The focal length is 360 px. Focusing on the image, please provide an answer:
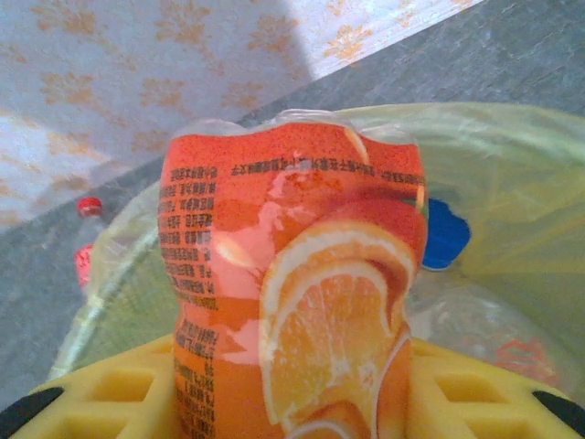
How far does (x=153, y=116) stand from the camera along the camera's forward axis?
0.44 metres

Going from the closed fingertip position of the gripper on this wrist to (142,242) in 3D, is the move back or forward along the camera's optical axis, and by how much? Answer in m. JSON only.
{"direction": "forward", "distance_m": 0.044}

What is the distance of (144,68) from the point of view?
1.218 ft

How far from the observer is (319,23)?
382 millimetres

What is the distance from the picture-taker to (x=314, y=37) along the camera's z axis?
1.309 ft

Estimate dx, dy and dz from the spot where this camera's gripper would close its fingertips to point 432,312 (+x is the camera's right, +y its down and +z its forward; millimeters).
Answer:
(62, 8, 68)

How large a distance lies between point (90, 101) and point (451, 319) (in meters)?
0.41

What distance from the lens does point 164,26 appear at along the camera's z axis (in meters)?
0.34

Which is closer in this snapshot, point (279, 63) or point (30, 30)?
point (30, 30)

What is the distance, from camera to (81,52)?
33.5 centimetres

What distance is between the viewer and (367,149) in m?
0.07

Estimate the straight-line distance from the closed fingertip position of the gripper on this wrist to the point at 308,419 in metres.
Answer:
0.04

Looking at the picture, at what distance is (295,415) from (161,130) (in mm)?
470

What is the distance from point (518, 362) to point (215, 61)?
0.38 metres

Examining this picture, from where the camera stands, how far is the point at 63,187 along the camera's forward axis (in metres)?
0.52

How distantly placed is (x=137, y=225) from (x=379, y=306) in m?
0.11

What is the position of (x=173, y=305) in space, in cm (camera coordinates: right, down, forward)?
(-5.7, 4.2, 16.6)

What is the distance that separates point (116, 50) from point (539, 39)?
0.44 m

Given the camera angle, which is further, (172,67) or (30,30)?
(172,67)

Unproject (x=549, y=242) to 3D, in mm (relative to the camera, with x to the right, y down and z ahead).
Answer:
(102, 11, 143)

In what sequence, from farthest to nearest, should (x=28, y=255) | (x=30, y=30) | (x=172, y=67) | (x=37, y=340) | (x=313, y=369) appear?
1. (x=28, y=255)
2. (x=37, y=340)
3. (x=172, y=67)
4. (x=30, y=30)
5. (x=313, y=369)

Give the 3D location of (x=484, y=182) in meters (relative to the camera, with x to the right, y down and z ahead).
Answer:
(0.069, -0.012, 0.129)

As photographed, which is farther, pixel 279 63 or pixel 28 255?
pixel 28 255

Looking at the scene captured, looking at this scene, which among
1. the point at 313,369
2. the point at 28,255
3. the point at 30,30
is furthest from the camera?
the point at 28,255

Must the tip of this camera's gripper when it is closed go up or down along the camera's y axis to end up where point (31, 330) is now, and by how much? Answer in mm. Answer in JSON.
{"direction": "down", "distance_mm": 132}

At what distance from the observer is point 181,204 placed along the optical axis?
0.07 m
